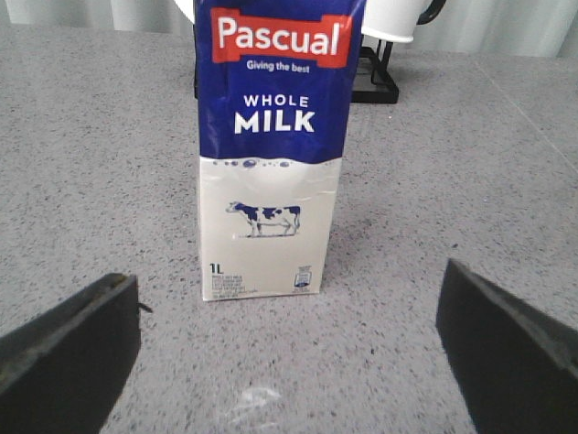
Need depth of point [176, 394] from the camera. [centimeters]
23.9 centimeters
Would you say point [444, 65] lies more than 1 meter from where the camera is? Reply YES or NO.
NO
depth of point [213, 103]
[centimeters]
19.0 centimeters
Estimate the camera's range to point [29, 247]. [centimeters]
30.4 centimeters
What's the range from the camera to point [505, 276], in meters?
0.324 meters
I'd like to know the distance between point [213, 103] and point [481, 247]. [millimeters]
246 millimeters
